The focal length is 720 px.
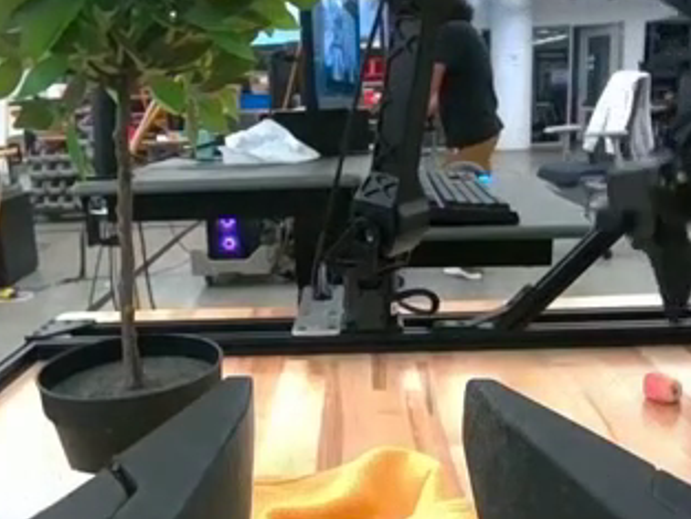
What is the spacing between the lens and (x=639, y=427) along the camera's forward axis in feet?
1.931

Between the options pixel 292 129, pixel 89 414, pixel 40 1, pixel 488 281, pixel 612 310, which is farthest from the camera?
pixel 292 129

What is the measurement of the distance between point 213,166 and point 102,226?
0.238m

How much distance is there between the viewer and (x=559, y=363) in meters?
0.724

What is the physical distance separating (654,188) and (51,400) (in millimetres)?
456

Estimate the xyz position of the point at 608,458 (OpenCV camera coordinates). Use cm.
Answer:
(2.8, 2.2, 7.9)

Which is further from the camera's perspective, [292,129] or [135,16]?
[292,129]

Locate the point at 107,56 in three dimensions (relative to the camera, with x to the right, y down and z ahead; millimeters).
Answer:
(-132, -112, 389)

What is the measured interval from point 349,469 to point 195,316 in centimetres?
45.0

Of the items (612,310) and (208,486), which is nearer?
(208,486)

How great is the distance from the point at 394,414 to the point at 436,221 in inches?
22.24

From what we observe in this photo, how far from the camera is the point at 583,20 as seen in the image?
4.330m

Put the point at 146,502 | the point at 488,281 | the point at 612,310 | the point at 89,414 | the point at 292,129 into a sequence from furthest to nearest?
the point at 292,129, the point at 488,281, the point at 612,310, the point at 89,414, the point at 146,502

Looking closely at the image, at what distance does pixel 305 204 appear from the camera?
115.6cm

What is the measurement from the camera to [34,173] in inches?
179.62

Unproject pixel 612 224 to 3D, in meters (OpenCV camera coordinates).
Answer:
(0.217, -0.028, 0.600)

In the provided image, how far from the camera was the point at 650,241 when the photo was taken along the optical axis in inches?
22.88

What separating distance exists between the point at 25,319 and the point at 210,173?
261.1 cm

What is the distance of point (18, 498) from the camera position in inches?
14.65

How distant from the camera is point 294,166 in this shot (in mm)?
1274

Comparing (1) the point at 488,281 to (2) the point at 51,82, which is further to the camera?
(1) the point at 488,281

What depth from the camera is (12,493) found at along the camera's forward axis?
0.375 metres
